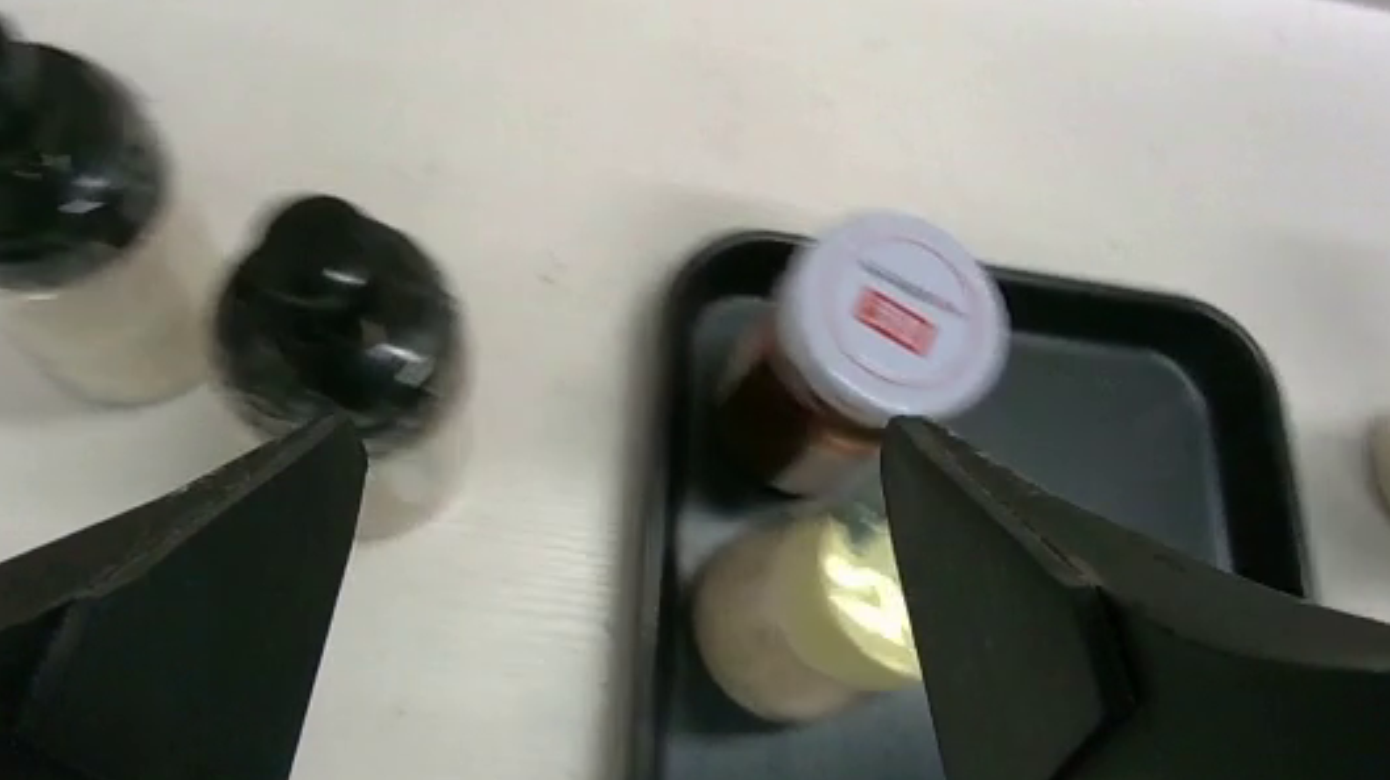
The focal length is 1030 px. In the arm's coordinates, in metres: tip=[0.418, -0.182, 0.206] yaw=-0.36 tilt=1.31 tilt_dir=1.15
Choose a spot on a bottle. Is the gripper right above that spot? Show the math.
Bottle: at (24, 166)
Spot straight below the gripper: (502, 626)
Gap right in the picture ≈ -0.120 m
Gap up in the picture ≈ 0.079 m
Picture right, in the arm's axes = (cos(yaw), sin(yaw)) = (cos(-0.36), sin(-0.36)) = (0.936, -0.352)
Picture up, in the arm's axes = (-sin(yaw), cos(yaw)) = (0.352, 0.936)
Move = gap right × picture right + gap up × picture up = -0.120 × (0.936, -0.352) + 0.079 × (0.352, 0.936) = (-0.085, 0.116) m
Goal = tip + move = (0.418, -0.182) + (-0.085, 0.116) = (0.333, -0.066) m
Length of the move = √((-0.085)² + 0.116²) = 0.144 m
Lined up (within 0.02 m)? 0.144 ≥ 0.02, so no
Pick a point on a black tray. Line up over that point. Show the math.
Black tray: at (1133, 403)
Spot straight below the gripper: (502, 626)
Gap right in the picture ≈ 0.238 m
Gap up in the picture ≈ 0.089 m
Picture right, in the arm's axes = (cos(yaw), sin(yaw)) = (cos(-0.36), sin(-0.36)) = (0.936, -0.352)
Picture up, in the arm's axes = (-sin(yaw), cos(yaw)) = (0.352, 0.936)
Move = gap right × picture right + gap up × picture up = 0.238 × (0.936, -0.352) + 0.089 × (0.352, 0.936) = (0.254, 0.000) m
Goal = tip + move = (0.418, -0.182) + (0.254, 0.000) = (0.672, -0.182) m
Length of the move = √(0.254² + 0.000²) = 0.254 m
Lined up already (within 0.02 m)? 0.254 ≥ 0.02, so no
